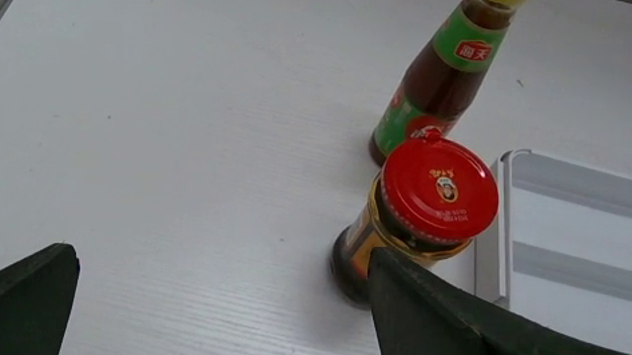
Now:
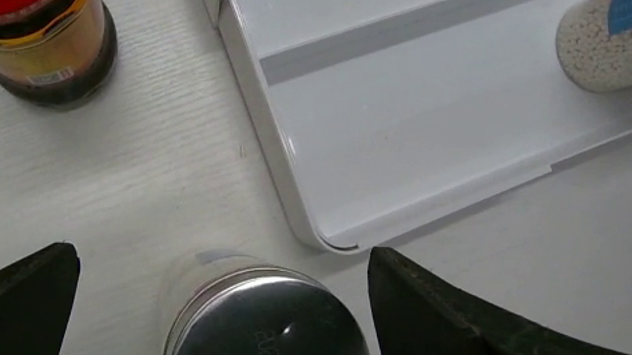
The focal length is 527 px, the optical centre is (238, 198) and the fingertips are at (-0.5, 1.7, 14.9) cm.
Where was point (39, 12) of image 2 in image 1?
[443, 245]
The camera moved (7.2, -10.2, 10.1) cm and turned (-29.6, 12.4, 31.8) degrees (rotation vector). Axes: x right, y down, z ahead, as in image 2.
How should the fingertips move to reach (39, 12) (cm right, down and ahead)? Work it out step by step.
Match in image 1: (443, 245)
Lens distortion: small
Corrected for the turn = (443, 245) rotated by (29.6, -12.4, -31.8) degrees = (257, -121)
Disparity in x = 257 - 39 = 218 px
Pixels from centre = 257 - 238 = 19 px
Depth = (focal length * move right - pixels from centre * move ahead) / disparity = (527 * 7.2 - 19 * 10.1) / 218 = (3794.4 - 191.9) / 218 = 3602.5 / 218 = 16.5 cm
Right of the camera = (x - centre x) * depth / focal length = (39 - 238) * 16.5 / 527 = -6.2 cm
Down from the camera = (y - centre y) * depth / focal length = (12 - 198) * 16.5 / 527 = -5.8 cm
Offset = (right, down, depth) - fingertips = (-6.2, -5.8, 16.5) - (-0.5, 1.7, 14.9) = (-5.7, -7.5, 1.6) cm
Would closing now pinch that exact spot? no
